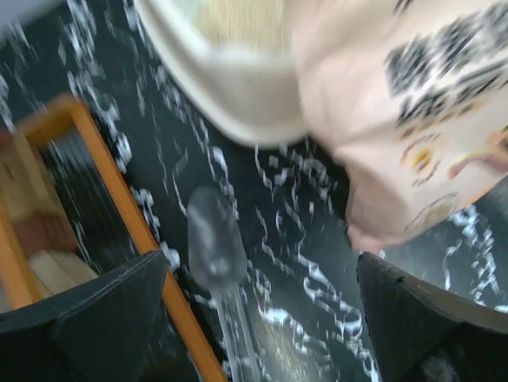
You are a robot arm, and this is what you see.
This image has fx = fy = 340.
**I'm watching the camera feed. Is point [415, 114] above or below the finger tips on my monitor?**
In the photo, point [415, 114] is above the finger tips.

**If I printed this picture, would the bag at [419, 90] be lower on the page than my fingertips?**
No.

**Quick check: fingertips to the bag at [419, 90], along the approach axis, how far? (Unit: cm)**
Close to 8.4 centimeters.

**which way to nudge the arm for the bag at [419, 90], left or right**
Looks like right.

